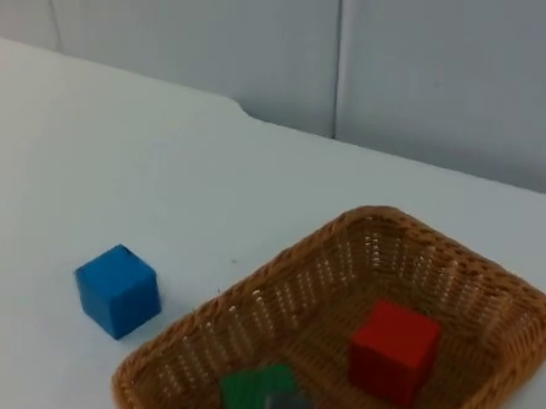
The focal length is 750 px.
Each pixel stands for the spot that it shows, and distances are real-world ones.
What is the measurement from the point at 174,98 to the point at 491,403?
570mm

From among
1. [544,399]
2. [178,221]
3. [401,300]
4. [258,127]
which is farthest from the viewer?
[258,127]

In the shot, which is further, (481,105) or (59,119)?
(59,119)

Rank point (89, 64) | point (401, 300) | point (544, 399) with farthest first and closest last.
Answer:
1. point (89, 64)
2. point (401, 300)
3. point (544, 399)

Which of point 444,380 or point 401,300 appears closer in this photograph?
point 444,380

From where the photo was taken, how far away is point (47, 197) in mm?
772

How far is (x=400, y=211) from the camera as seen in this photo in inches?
25.33

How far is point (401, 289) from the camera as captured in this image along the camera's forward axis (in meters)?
0.64

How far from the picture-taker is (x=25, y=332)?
2.044 ft

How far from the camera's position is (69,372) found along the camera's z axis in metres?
0.59

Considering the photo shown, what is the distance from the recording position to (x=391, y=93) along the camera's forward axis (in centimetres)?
82.3

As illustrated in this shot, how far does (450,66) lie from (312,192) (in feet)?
0.60

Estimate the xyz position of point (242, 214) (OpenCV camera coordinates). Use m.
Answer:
(-0.030, 0.010, 0.749)

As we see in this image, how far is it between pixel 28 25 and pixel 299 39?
411 mm

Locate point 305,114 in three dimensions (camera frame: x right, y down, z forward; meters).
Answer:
(0.038, -0.106, 0.891)

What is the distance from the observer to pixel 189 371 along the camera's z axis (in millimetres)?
551

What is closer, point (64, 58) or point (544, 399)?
point (544, 399)

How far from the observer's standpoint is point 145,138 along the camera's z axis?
0.86m

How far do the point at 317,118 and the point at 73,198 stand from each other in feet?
0.98

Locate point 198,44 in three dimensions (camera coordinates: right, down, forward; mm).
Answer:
(-90, -192, 907)

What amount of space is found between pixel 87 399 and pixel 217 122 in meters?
0.41

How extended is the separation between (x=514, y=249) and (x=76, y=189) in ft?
1.44

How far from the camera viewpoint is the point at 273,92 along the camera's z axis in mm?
895
